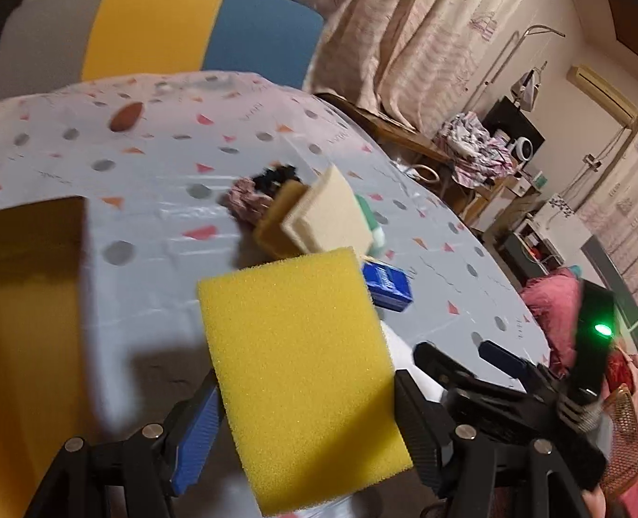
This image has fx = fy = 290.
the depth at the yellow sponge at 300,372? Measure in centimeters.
10.0 centimeters.
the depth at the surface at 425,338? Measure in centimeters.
31.5 centimeters.
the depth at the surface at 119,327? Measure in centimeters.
17.5 centimeters.
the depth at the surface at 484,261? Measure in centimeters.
58.2 centimeters.
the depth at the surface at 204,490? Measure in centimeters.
12.4 centimeters.
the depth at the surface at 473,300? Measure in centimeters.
43.5 centimeters.
